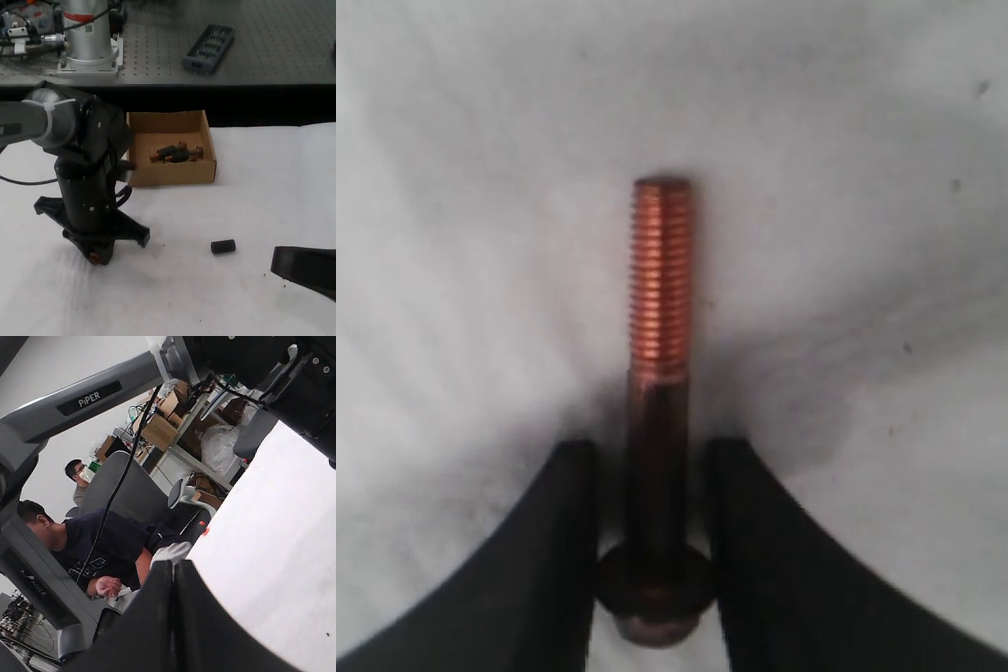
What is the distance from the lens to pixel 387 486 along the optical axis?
4.58 inches

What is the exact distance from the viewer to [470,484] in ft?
0.385

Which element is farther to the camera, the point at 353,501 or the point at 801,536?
the point at 353,501

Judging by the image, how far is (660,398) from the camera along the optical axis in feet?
0.346

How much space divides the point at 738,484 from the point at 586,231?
43 mm

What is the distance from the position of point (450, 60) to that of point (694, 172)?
0.037 m

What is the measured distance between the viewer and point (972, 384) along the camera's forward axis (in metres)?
0.120

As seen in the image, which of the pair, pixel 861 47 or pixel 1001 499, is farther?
pixel 1001 499

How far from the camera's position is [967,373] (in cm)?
11.9

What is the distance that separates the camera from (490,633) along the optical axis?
67 mm

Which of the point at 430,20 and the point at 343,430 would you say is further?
the point at 343,430

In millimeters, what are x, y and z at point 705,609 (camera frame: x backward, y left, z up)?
(-109, -5, -42)

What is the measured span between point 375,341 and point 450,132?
0.035 m

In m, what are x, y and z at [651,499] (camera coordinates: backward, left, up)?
(-0.109, 0.003, -0.025)

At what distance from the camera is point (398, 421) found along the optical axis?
112 millimetres

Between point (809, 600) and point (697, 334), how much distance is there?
0.048 metres

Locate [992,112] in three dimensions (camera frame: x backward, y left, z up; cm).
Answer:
(-10.2, -4.7, 3.3)

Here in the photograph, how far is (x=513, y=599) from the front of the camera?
0.073 meters

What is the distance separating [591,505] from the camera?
0.344 feet
